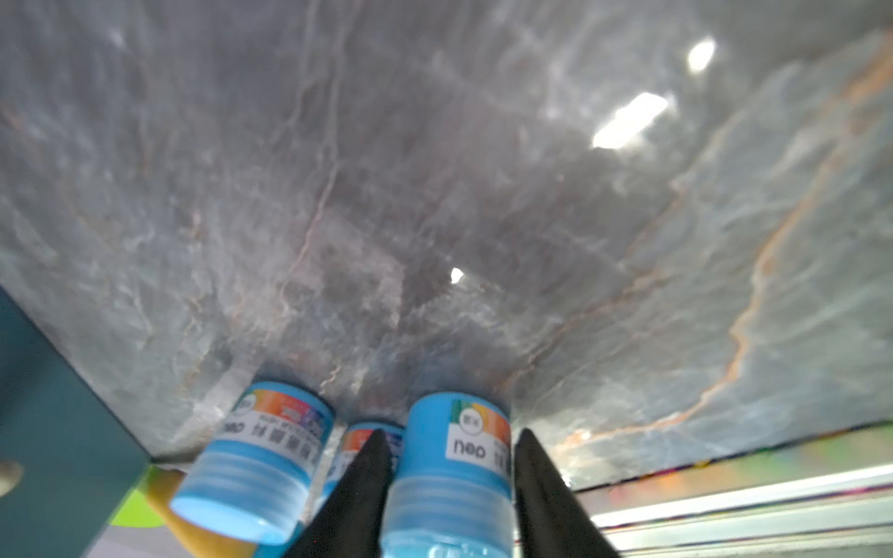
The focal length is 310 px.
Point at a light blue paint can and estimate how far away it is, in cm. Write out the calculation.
Pixel: (243, 491)
Edge pixels: (210, 443), (311, 480)
Apparent size = √((311 − 210)² + (480 − 443)²) = 108 px
Actual size ≈ 3.0 cm
Distance = focal length × actual size / apparent size = 310 × 3.0 / 108 = 8.6 cm
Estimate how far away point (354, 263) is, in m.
0.07
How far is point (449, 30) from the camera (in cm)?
4.3
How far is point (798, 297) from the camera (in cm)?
6.0
